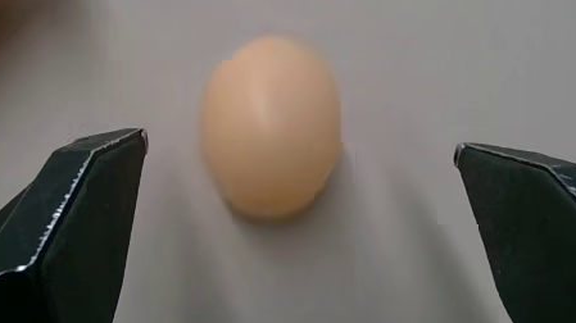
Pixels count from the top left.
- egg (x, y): [273, 127]
